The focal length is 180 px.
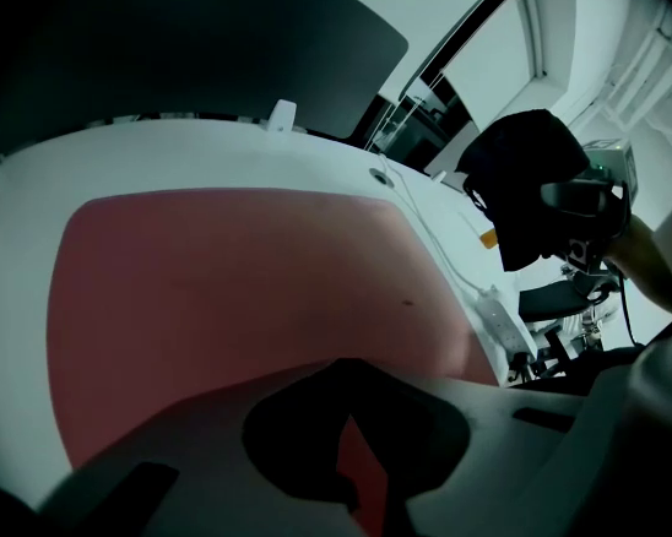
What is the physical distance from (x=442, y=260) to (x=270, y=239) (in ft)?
0.94

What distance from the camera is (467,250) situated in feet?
1.35

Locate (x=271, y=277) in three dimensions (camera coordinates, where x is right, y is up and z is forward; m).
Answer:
(-0.052, -0.007, 0.145)

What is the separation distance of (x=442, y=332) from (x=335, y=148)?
385 millimetres

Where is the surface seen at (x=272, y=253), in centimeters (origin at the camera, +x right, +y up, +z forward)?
(-5.5, 1.3, 15.7)

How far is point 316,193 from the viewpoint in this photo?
23.3 cm

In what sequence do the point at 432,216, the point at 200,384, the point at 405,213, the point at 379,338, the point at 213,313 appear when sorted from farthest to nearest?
the point at 432,216
the point at 405,213
the point at 379,338
the point at 213,313
the point at 200,384

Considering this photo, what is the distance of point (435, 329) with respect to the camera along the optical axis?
19.8cm

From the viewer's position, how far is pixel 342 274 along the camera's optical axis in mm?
180

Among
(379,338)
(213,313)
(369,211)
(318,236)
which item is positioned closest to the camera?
(213,313)

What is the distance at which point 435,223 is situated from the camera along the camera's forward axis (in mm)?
387

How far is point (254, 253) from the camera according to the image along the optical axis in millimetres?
149

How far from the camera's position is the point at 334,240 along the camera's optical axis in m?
0.20

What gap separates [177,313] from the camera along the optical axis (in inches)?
3.93

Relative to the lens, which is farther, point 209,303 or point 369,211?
point 369,211

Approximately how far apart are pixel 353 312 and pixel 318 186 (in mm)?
176

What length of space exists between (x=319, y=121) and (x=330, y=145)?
0.192 feet

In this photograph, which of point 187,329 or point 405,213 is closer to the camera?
point 187,329

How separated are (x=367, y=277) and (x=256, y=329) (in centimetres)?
11.8

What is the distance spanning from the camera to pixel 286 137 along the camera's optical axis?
0.932 feet

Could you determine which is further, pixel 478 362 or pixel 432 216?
pixel 432 216

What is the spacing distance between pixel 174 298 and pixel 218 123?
0.29 m

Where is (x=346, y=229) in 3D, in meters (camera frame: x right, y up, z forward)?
(0.012, 0.047, 0.219)
